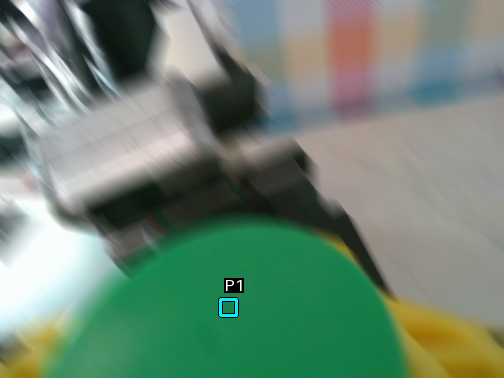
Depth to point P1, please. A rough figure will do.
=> roughly 0.05 m
